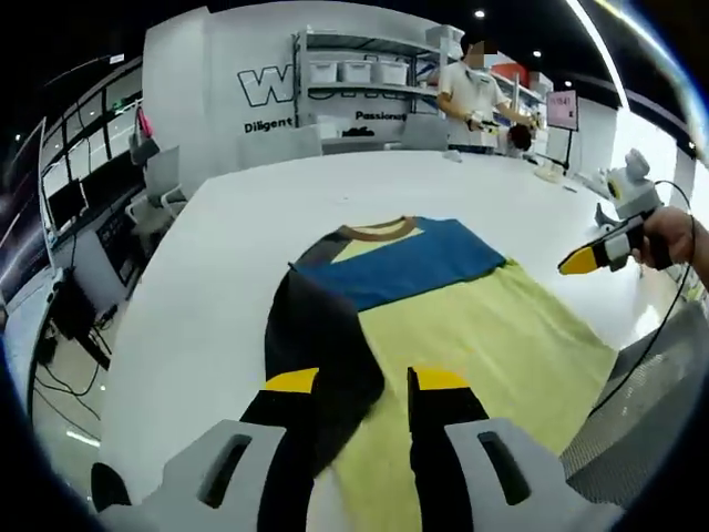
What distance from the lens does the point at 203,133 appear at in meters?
1.696

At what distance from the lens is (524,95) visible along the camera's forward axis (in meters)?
2.547

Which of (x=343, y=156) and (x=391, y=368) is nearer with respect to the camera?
(x=391, y=368)

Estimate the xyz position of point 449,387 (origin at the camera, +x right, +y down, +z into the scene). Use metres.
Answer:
(0.037, 0.050, 0.083)

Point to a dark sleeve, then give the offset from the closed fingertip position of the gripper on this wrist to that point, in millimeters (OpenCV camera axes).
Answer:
(316, 344), offset (-34, 14, 61)

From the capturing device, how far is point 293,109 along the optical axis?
207.7cm

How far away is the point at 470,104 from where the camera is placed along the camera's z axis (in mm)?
1135

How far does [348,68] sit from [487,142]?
1410 millimetres

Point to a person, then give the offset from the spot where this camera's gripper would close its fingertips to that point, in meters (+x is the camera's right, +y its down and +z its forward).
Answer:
[471,89], offset (0.729, -1.200, 0.956)

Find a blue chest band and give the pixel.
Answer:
(410, 261)

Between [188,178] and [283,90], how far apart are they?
137.0 cm

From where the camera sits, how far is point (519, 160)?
140.5cm

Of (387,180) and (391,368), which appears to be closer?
(391,368)

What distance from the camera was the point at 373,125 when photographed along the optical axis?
253.7 centimetres

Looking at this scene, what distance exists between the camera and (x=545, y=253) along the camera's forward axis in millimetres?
350

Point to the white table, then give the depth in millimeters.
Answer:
(209,266), 330 millimeters

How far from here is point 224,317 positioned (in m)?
0.247

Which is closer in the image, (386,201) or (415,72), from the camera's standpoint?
(386,201)

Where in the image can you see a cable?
(650, 344)

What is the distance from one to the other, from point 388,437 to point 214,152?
272.3cm

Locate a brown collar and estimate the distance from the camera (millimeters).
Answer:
(379,229), 397 millimeters

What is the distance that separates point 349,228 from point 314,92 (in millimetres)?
2524

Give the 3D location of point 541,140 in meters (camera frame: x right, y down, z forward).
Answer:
(3.621, -2.506, 3.131)
